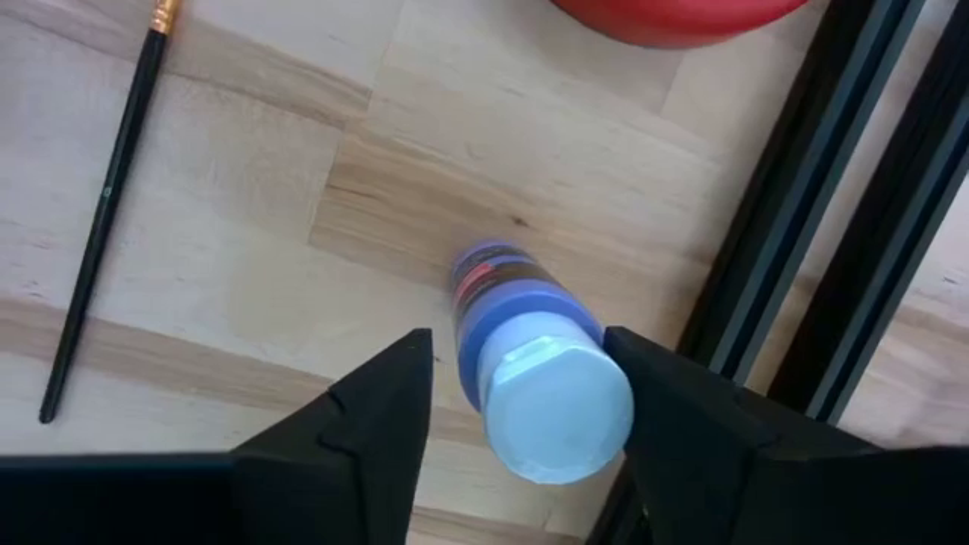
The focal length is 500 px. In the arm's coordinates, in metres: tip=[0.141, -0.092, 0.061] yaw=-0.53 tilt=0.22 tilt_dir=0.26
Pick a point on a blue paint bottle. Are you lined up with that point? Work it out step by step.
Blue paint bottle: at (500, 288)
Spot straight below the gripper: (529, 352)
Gap right in the image ~ -0.006 m
Gap up in the image ~ 0.015 m
Image right, in the arm's axes = (cos(yaw), sin(yaw)) = (cos(-0.53), sin(-0.53)) = (0.863, -0.506)
Image up, in the arm's axes = (-sin(yaw), cos(yaw)) = (0.506, 0.863)
Move = gap right * image right + gap up * image up = -0.006 * (0.863, -0.506) + 0.015 * (0.506, 0.863) = (0.002, 0.016) m
Goal = tip + move = (0.141, -0.092) + (0.002, 0.016) = (0.143, -0.076) m
Distance to move = sqrt(0.002**2 + 0.016**2) = 0.016 m
Lined up (within 0.02 m)? 0.016 < 0.02, so yes
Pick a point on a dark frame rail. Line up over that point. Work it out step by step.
Dark frame rail: at (859, 265)
Spot straight below the gripper: (529, 352)
Gap right in the image ~ 0.154 m
Gap up in the image ~ 0.002 m
Image right, in the arm's axes = (cos(yaw), sin(yaw)) = (cos(-0.53), sin(-0.53)) = (0.863, -0.506)
Image up, in the arm's axes = (-sin(yaw), cos(yaw)) = (0.506, 0.863)
Move = gap right * image right + gap up * image up = 0.154 * (0.863, -0.506) + 0.002 * (0.506, 0.863) = (0.134, -0.076) m
Goal = tip + move = (0.141, -0.092) + (0.134, -0.076) = (0.275, -0.168) m
Distance to move = sqrt(0.134**2 + (-0.076)**2) = 0.154 m
Lined up to begin with (within 0.02 m)? 0.154 >= 0.02, so no
